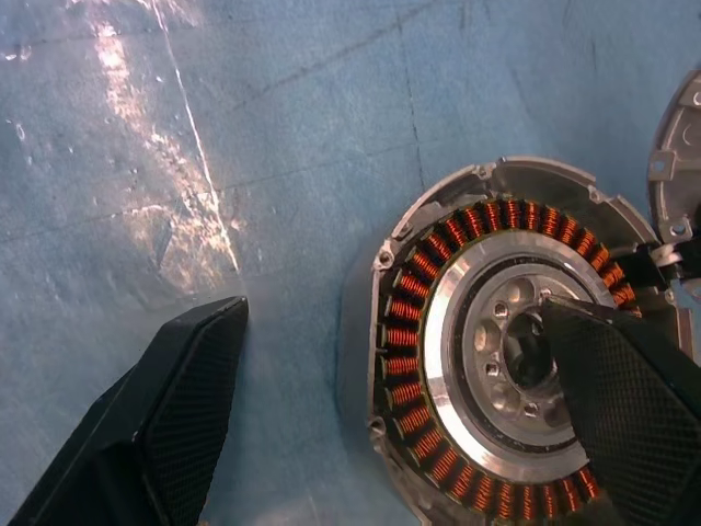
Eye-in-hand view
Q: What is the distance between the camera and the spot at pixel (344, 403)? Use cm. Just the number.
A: 11.0
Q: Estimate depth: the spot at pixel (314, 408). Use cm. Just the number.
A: 11.1
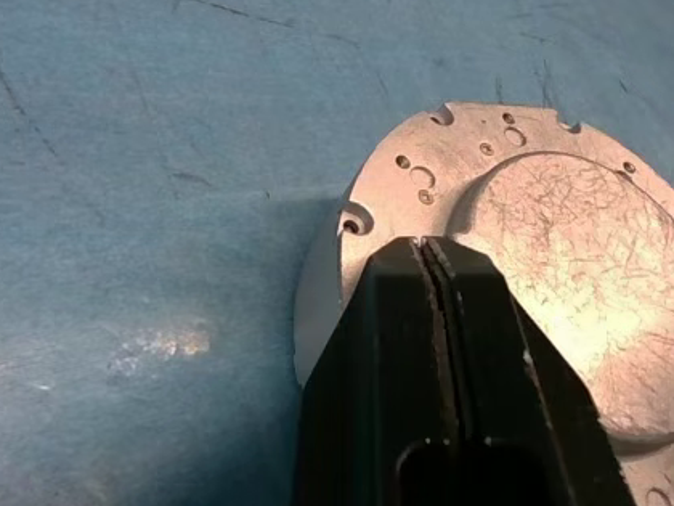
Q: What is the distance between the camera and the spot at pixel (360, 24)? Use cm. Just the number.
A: 19.3
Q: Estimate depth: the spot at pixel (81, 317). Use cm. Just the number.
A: 11.3
